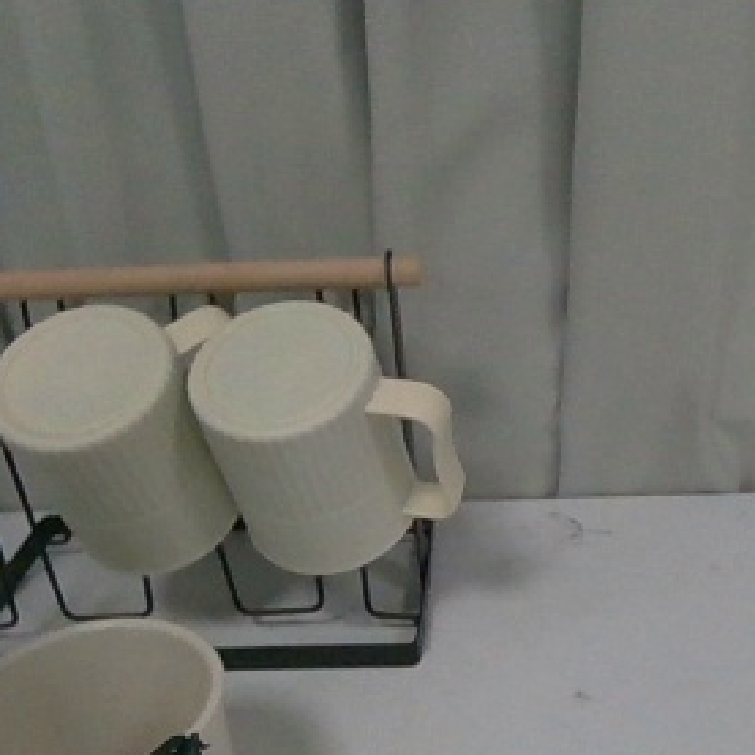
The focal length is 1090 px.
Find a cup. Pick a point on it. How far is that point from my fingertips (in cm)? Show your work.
Where the fingertips would meet: at (601, 742), depth: about 10.0 cm
Cup: at (293, 402), depth: about 41.4 cm
Ahead = object depth - fingertip depth = 41.4 - 10.0 = 31.4 cm
Right of the fingertips: about -9.3 cm
Down from the fingertips: about -5.9 cm
Total distance = sqrt(ahead^2 + right^2 + down^2) = sqrt(31.4^2 + (-9.3)^2 + (-5.9)^2) = 33.3 cm
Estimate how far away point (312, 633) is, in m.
0.524
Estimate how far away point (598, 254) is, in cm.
53.0
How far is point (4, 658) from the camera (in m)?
0.383
